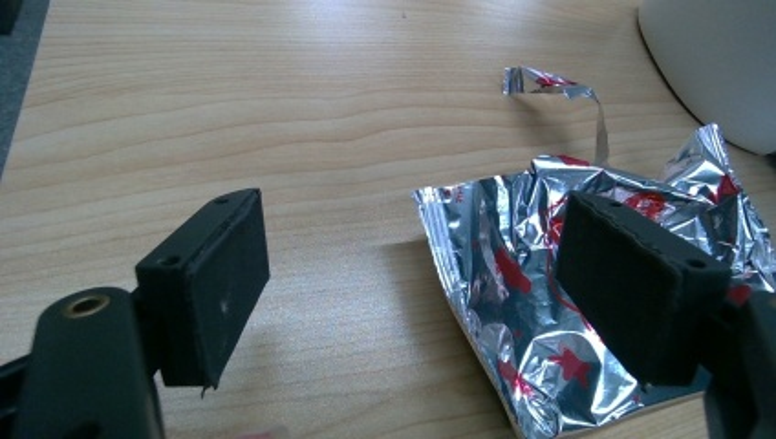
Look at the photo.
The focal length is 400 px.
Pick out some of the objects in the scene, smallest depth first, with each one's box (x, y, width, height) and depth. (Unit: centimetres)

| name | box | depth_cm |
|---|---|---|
| silver foil wrapper | [414, 68, 362, 369] | 14.9 |
| white round container | [639, 0, 137, 154] | 23.2 |

